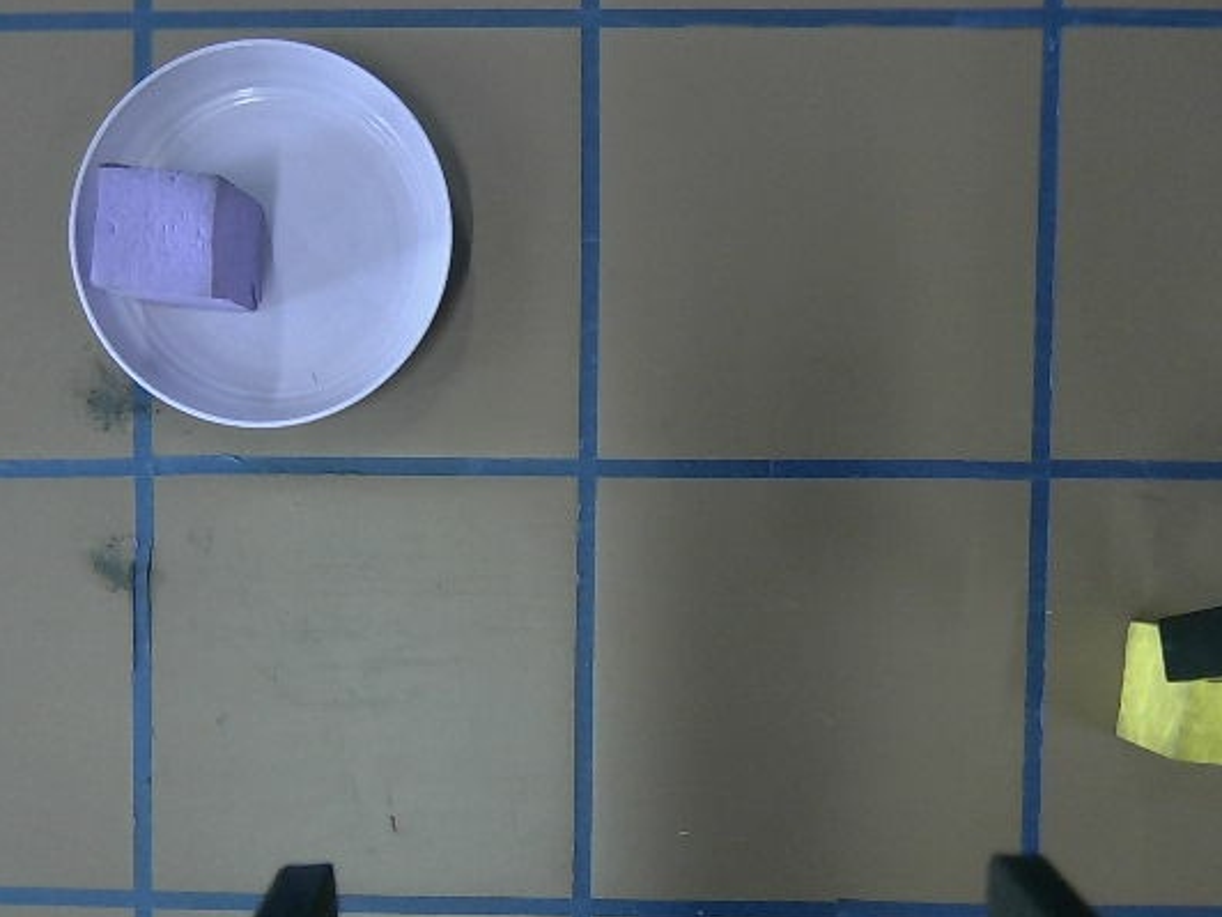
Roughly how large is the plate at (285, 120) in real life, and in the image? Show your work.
Physical size ≈ 19.8 cm
Opposite edges: (260, 40), (260, 426)
Size in pixels = 426 - 40 = 386 px
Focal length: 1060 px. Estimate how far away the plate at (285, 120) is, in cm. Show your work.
Depth = focal length × physical size / size in pixels = 1060 × 19.8 / 386 = 54.4 cm
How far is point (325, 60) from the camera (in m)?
0.547
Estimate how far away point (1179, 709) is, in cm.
50.7
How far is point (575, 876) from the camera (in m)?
0.573
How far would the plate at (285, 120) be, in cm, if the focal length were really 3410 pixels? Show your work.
Depth = focal length × physical size / size in pixels = 3410 × 19.8 / 386 = 174.9 cm
